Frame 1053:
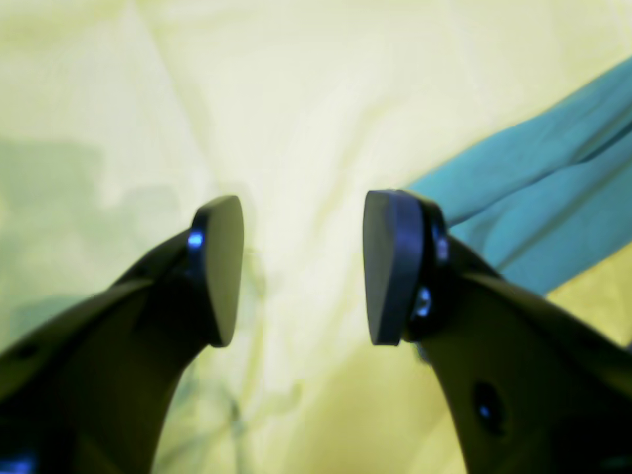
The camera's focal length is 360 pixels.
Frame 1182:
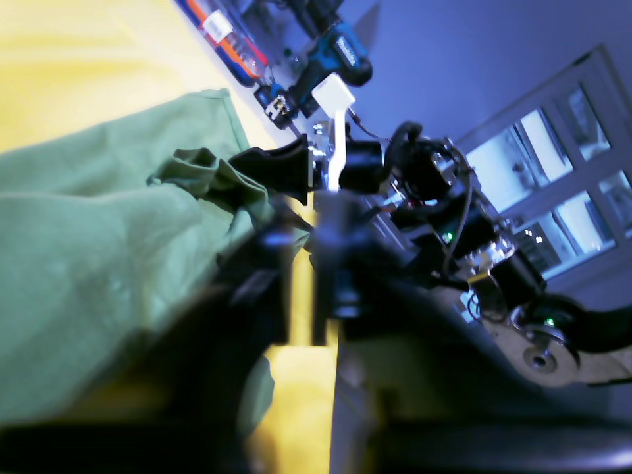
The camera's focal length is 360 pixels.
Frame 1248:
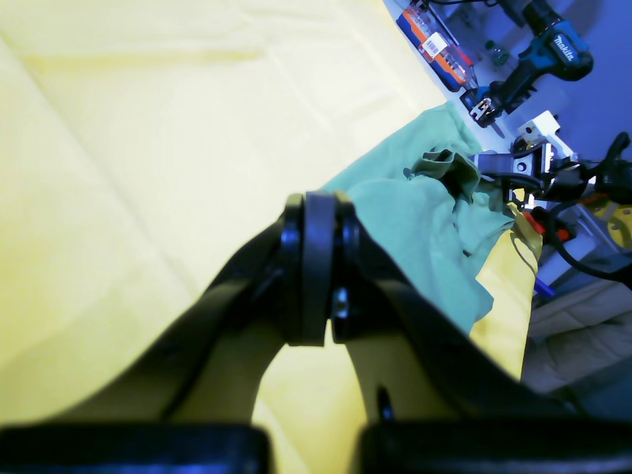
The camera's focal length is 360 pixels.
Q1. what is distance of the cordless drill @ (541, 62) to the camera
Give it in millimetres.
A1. 706 millimetres

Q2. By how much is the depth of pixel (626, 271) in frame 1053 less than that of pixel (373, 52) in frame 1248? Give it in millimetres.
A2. 196 millimetres

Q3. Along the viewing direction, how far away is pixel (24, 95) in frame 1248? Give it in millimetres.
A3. 173 millimetres

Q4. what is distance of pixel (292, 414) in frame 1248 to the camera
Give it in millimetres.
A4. 184 millimetres

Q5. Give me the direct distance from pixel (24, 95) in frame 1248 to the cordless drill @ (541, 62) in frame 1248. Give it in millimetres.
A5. 839 millimetres

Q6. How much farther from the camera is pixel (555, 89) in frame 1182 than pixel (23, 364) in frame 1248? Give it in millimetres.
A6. 1816 millimetres

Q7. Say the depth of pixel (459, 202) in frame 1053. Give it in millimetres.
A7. 276 millimetres

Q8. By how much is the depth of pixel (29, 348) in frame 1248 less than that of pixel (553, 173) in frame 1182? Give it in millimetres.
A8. 2038 millimetres

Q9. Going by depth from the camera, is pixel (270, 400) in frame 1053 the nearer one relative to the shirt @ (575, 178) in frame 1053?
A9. yes

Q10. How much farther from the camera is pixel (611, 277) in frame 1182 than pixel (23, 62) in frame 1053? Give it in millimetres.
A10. 2201 millimetres

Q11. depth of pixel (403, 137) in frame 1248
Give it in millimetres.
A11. 423 millimetres

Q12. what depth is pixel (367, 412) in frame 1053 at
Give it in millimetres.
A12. 245 millimetres

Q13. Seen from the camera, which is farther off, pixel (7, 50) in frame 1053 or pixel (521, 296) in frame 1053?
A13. pixel (7, 50) in frame 1053

